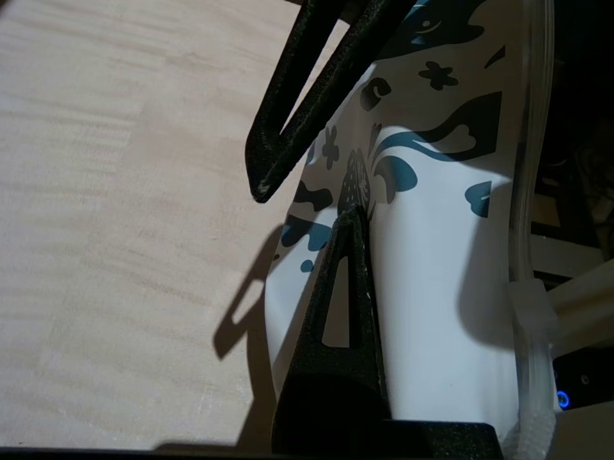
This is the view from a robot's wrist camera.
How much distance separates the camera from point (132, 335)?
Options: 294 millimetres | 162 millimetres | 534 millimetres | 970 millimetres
162 millimetres
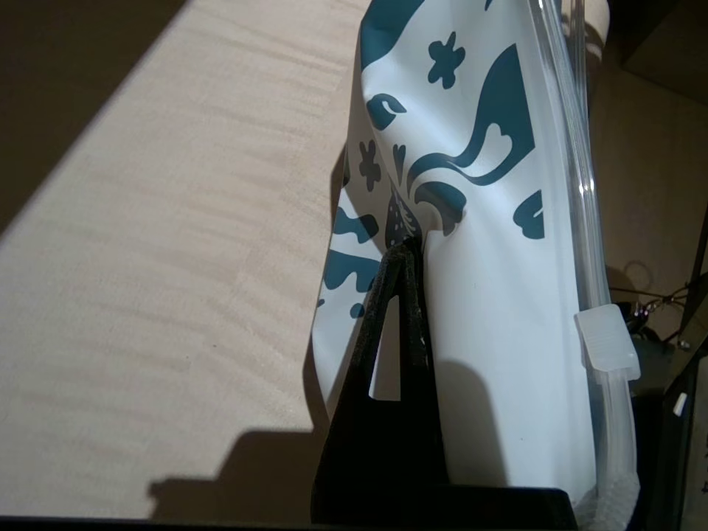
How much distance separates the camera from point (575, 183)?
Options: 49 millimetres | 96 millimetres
96 millimetres
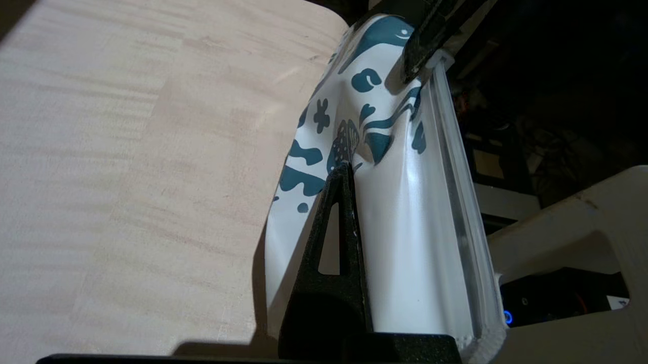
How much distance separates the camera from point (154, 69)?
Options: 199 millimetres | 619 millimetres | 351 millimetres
199 millimetres
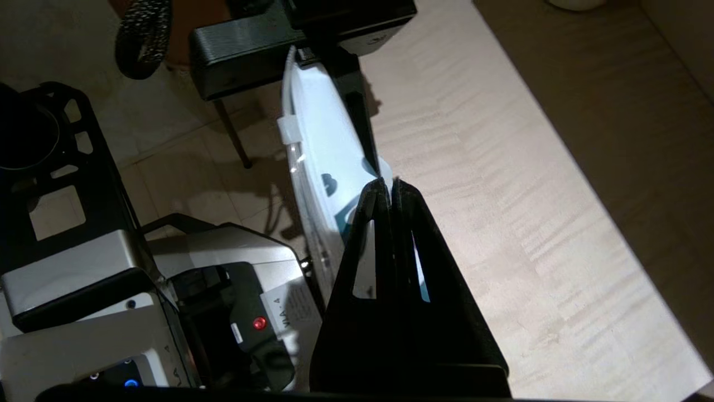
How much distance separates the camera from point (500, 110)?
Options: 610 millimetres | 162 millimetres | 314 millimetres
314 millimetres
